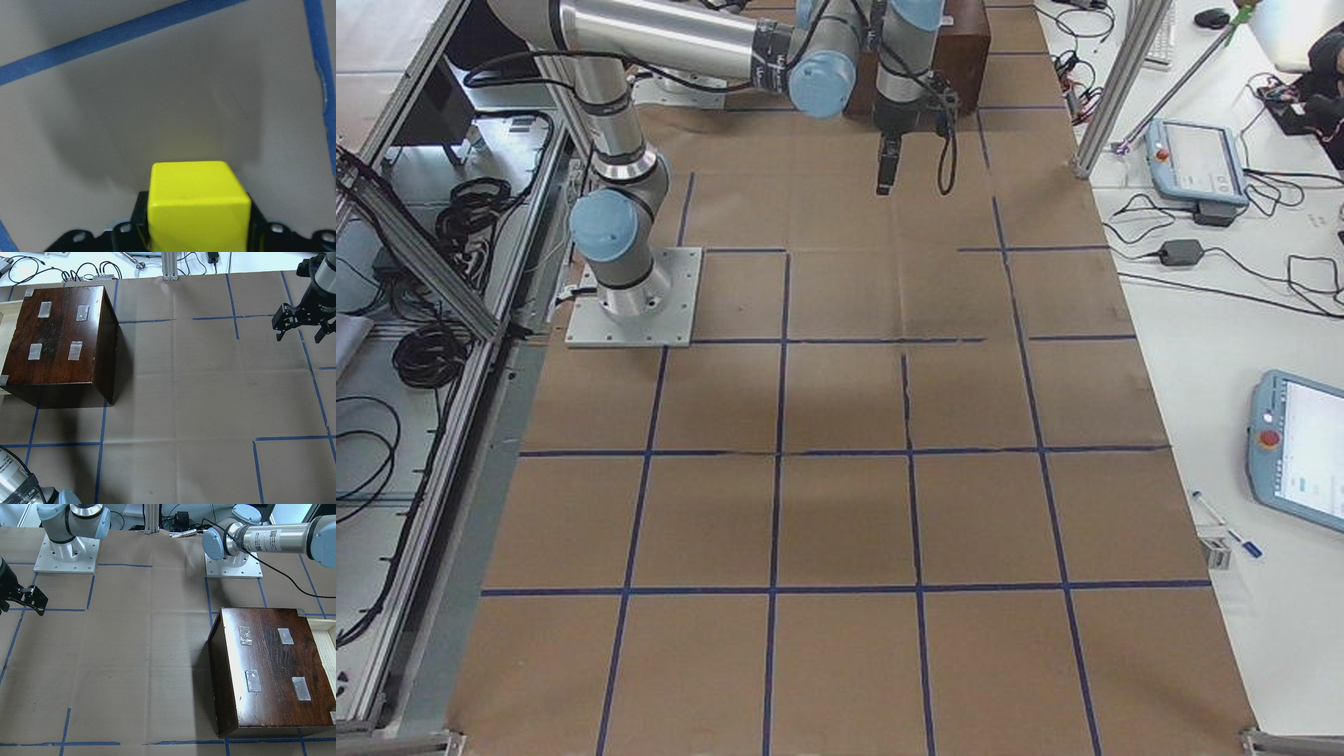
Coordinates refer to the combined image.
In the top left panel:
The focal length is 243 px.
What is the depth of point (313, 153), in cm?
16.3
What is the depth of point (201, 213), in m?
0.116
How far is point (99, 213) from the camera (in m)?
0.169
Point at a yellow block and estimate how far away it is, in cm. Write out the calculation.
Position in the image: (196, 202)
Edge pixels: (147, 206), (251, 206)
Size in the image = 251 - 147 = 104 px
Actual size ~ 5.0 cm
Distance = focal length * actual size / size in the image = 243 * 5.0 / 104 = 11.7 cm
